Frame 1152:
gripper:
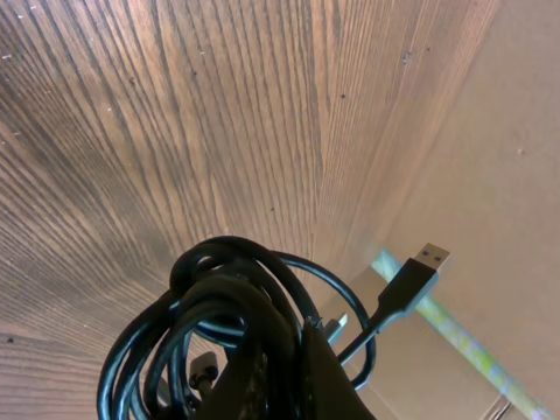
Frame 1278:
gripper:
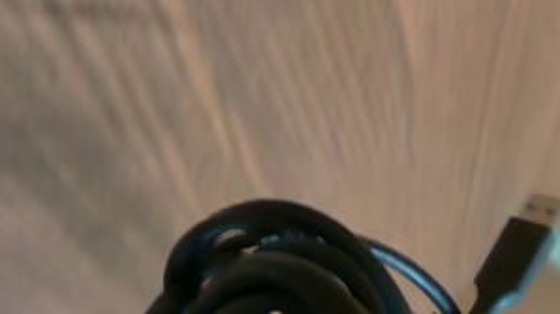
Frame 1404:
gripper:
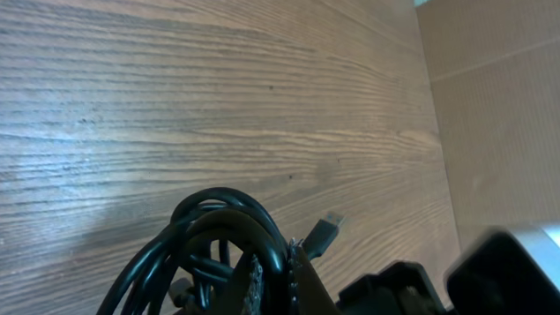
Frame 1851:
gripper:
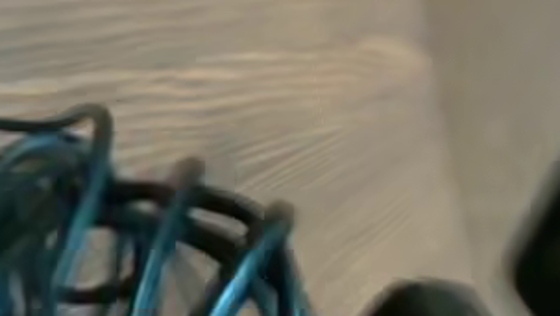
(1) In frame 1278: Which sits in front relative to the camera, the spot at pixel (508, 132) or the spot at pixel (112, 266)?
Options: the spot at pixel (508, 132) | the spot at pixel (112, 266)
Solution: the spot at pixel (112, 266)
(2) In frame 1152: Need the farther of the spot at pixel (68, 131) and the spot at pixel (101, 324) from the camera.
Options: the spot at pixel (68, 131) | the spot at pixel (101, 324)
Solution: the spot at pixel (101, 324)
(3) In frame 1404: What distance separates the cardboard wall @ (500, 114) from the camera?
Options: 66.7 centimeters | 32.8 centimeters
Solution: 66.7 centimeters
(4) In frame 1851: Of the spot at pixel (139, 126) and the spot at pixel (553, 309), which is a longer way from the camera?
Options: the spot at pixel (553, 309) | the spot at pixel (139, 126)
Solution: the spot at pixel (139, 126)
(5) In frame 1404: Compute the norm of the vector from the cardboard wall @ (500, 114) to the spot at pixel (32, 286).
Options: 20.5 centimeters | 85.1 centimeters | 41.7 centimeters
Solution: 85.1 centimeters
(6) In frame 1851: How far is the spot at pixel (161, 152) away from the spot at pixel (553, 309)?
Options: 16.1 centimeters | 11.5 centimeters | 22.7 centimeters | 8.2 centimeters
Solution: 22.7 centimeters
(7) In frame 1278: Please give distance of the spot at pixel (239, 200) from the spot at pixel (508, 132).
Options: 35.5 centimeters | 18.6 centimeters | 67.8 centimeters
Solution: 35.5 centimeters
